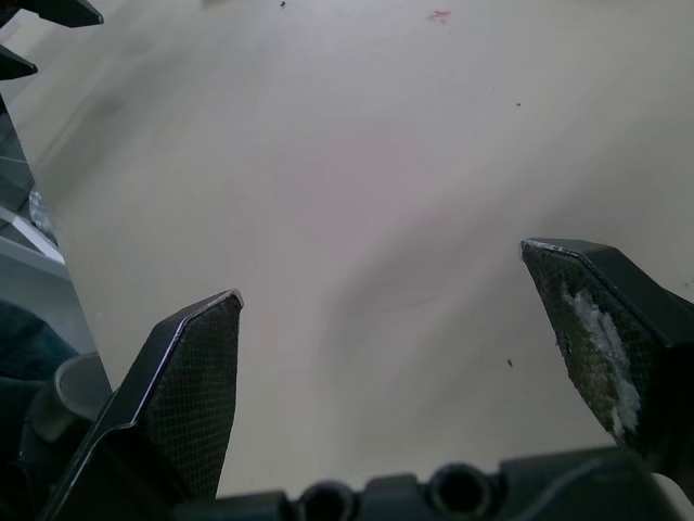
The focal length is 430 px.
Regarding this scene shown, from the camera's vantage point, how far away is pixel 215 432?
7.7 cm

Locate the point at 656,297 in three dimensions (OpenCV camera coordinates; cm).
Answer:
(4.8, 0.6, 6.4)

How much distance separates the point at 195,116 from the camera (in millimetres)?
257

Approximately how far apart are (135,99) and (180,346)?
10.86 inches

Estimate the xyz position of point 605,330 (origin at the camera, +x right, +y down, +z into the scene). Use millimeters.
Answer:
(43, 11, 69)

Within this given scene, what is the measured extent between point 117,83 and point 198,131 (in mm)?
110

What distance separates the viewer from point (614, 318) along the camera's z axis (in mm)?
67

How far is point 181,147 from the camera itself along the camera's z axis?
24.8 cm

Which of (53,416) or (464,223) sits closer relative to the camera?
(464,223)

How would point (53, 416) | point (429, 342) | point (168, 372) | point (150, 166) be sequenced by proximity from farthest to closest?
1. point (53, 416)
2. point (150, 166)
3. point (429, 342)
4. point (168, 372)

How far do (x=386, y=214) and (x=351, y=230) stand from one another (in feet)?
0.051

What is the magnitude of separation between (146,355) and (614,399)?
7.6 centimetres

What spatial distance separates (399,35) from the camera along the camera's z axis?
0.228 m

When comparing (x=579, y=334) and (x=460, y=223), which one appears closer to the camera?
(x=579, y=334)

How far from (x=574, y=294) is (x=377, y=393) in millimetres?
76

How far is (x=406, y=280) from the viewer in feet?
0.515

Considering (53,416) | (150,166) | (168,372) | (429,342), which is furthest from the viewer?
(53,416)

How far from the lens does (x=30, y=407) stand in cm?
37.4

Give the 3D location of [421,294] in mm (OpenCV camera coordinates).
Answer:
(28, 12, 152)

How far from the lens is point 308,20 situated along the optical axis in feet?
0.858

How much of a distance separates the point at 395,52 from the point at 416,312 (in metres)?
0.147

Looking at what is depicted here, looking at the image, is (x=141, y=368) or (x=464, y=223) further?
(x=464, y=223)

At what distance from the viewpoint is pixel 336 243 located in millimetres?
176
